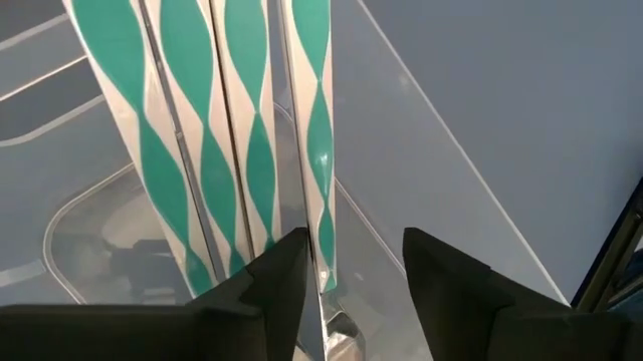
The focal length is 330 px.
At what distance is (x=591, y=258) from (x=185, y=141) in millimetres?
263

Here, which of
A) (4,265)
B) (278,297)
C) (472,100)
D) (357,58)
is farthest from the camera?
(472,100)

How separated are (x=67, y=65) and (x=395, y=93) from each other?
5.96 inches

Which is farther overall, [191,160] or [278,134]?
[278,134]

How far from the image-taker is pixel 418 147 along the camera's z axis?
0.181m

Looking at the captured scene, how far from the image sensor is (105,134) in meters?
0.133

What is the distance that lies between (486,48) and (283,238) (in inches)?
7.35

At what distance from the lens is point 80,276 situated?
0.418 feet

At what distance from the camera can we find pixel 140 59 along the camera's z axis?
0.224ft

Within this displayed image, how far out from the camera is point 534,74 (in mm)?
214

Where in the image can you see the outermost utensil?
[320, 250]

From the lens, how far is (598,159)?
226 millimetres

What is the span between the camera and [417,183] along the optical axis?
17.9 cm

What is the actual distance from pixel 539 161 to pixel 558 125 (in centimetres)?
3.2

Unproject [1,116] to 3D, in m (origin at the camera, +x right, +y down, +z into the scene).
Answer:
(-0.123, -0.026, 0.123)

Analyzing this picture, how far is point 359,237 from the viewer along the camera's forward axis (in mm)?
165

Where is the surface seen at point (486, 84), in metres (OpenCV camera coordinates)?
(0.100, -0.062, 0.200)

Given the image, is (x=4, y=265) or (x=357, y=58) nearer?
(x=4, y=265)
